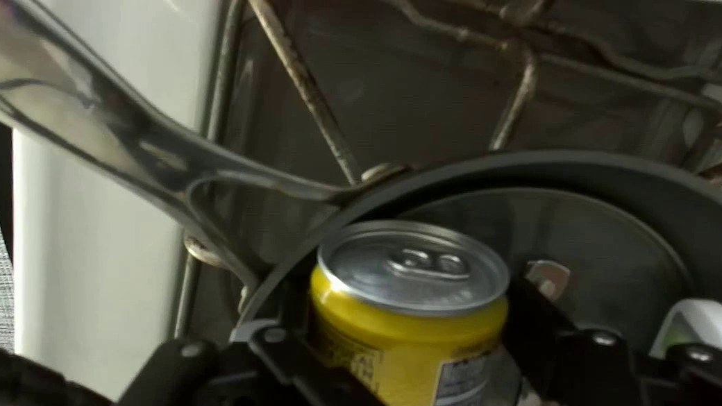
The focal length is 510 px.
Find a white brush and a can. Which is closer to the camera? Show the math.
White brush: at (707, 323), depth: about 16.4 cm
Can: at (404, 367), depth: about 13.0 cm
Comparison: 13.0 < 16.4
Answer: can
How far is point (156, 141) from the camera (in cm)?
11.9
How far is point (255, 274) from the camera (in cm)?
15.8
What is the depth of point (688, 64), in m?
0.206
